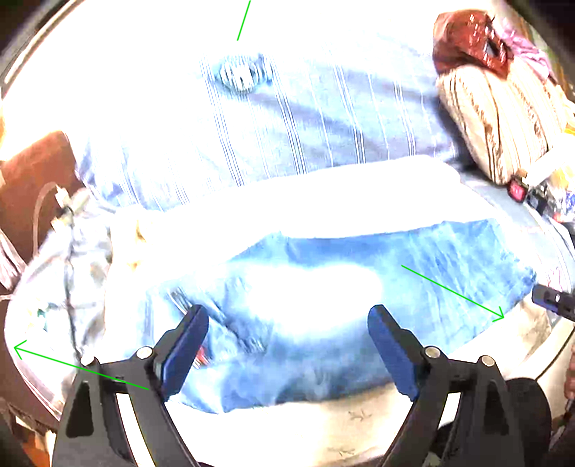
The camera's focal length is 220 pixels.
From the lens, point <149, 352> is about 0.065 m away.
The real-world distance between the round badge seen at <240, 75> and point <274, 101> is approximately 0.112 m.
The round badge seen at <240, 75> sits 0.403 m from the camera.
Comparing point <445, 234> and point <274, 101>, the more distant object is point <274, 101>.
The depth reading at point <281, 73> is 0.408 m.
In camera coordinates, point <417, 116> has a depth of 0.447 m.
